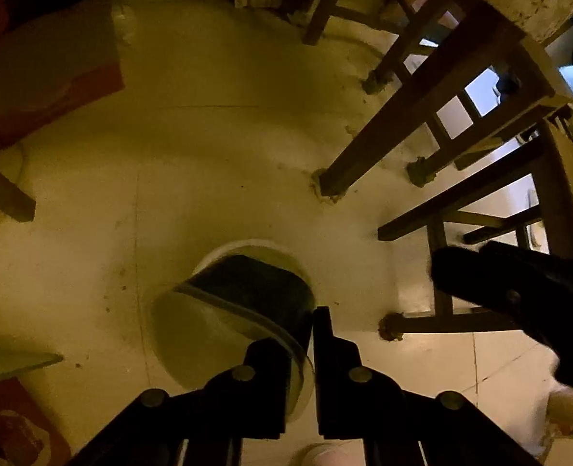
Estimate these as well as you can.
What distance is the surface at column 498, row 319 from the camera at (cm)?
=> 31.0
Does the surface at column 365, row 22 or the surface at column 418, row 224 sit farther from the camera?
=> surface at column 365, row 22
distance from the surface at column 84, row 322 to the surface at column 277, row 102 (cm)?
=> 62.5
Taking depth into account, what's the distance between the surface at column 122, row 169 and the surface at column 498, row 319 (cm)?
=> 69.1
